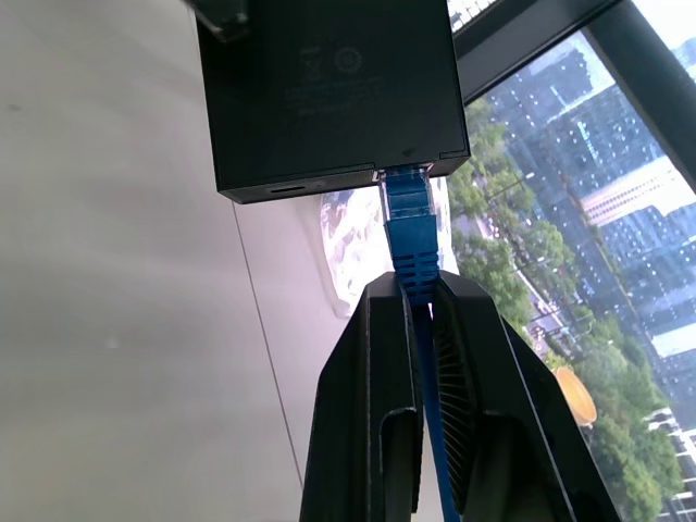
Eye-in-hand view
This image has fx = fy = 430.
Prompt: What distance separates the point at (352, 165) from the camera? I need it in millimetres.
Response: 90 mm.

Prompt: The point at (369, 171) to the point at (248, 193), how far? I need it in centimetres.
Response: 2.7 cm.

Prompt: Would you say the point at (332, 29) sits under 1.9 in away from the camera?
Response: No.

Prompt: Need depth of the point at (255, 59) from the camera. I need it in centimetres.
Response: 9.1 cm.

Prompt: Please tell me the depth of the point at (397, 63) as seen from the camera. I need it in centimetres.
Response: 9.1 cm.

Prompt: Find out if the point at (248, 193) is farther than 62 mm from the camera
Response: Yes.

